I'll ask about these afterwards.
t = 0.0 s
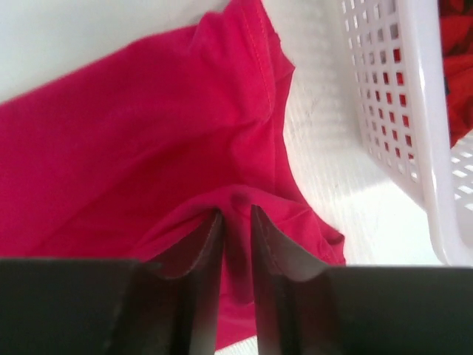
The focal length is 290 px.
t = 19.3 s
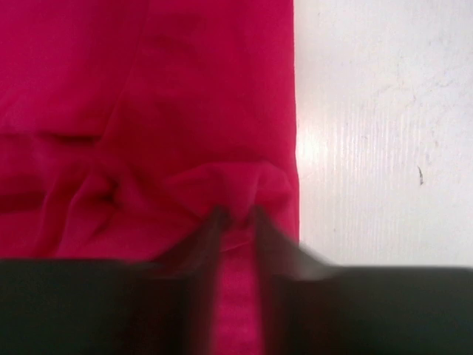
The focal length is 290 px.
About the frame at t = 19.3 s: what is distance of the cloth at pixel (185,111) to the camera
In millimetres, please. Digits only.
161
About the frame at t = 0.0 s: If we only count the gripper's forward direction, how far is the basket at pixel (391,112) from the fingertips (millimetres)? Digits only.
46
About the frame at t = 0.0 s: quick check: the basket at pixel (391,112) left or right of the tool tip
right
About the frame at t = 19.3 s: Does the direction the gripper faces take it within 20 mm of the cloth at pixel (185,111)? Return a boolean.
False
